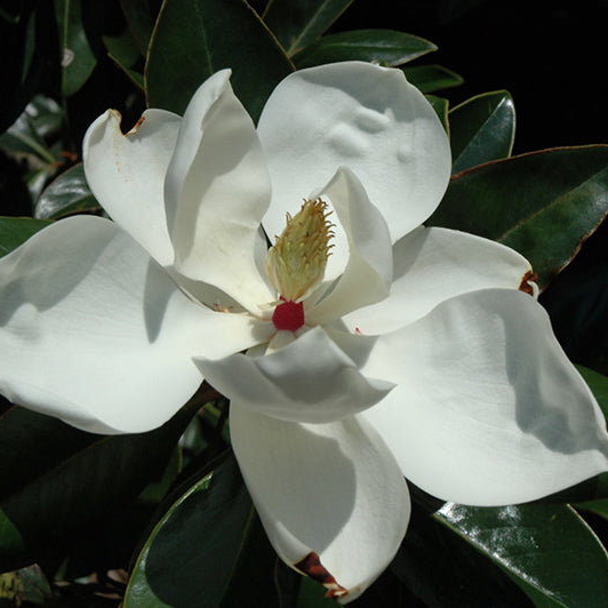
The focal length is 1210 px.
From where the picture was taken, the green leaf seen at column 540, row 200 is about 430 mm away.
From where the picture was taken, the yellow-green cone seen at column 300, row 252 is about 401 mm away.
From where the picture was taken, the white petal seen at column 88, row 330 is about 371 mm away.
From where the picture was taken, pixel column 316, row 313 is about 412 mm away.
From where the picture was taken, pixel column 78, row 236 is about 365 mm away.
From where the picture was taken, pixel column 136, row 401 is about 364 mm away.
